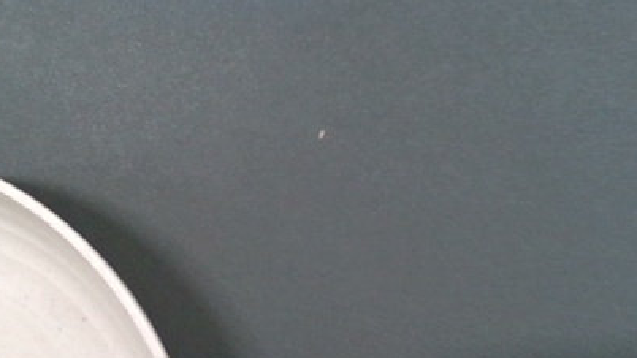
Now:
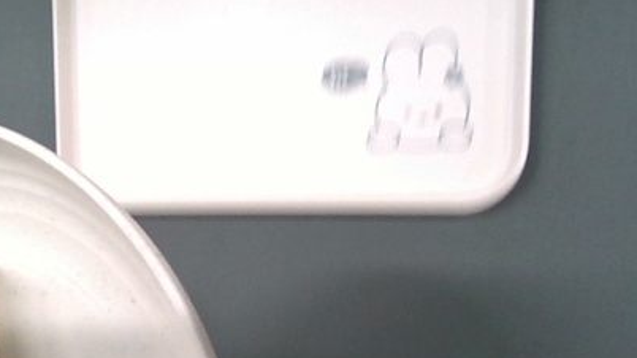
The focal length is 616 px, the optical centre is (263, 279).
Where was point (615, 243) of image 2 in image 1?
out of view
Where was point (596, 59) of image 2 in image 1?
out of view
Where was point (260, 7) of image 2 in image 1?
out of view
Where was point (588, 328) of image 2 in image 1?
out of view
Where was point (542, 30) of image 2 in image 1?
out of view
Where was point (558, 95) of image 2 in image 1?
out of view
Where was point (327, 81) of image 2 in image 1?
out of view
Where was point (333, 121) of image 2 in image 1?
out of view
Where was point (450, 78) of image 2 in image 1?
out of view
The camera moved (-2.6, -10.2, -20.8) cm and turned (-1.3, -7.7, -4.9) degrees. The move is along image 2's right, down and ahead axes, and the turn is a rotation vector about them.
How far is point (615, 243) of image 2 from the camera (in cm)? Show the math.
Match in image 1: out of view, so can't triangulate
Estimated depth ~ 32.3 cm
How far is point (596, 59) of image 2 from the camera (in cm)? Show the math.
Match in image 1: out of view, so can't triangulate
Estimated depth ~ 31.8 cm
